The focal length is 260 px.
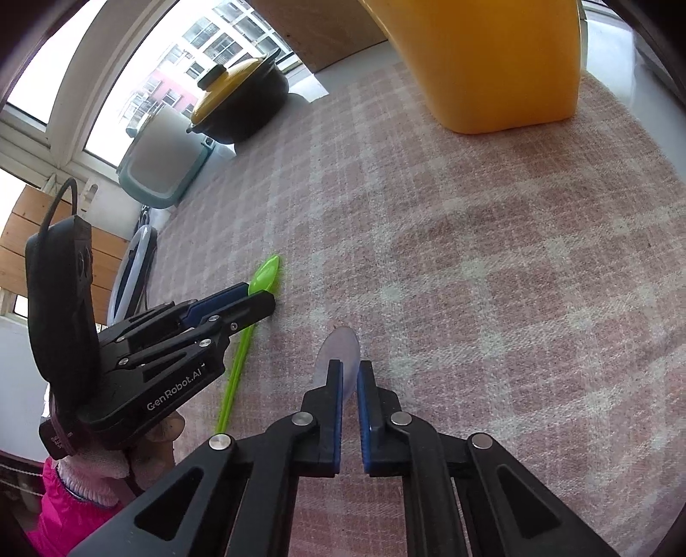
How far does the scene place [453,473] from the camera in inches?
2.44

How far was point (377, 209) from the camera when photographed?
0.163 metres

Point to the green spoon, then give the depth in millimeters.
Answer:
[266, 274], 185 millimeters

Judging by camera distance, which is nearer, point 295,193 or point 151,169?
point 295,193

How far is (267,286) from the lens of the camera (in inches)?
7.29

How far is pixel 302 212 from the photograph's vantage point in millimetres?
197

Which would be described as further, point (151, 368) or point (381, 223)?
point (381, 223)

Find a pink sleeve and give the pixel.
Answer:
[64,514]

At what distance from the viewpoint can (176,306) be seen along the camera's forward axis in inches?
6.57

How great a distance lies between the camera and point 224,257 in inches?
9.51

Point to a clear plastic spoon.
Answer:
[338, 349]

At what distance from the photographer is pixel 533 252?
10.7cm

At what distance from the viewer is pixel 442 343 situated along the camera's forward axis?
12.1cm

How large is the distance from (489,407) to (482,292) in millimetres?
55

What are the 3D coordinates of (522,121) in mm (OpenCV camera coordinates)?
(117, -117, 116)

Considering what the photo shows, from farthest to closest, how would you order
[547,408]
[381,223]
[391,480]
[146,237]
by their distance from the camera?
[146,237], [381,223], [391,480], [547,408]

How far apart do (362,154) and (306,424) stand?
0.189 meters

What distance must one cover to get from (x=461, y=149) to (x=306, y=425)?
177 mm

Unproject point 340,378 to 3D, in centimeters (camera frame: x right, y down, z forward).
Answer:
(-0.2, 3.3, 10.6)

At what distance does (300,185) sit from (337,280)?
0.105 m
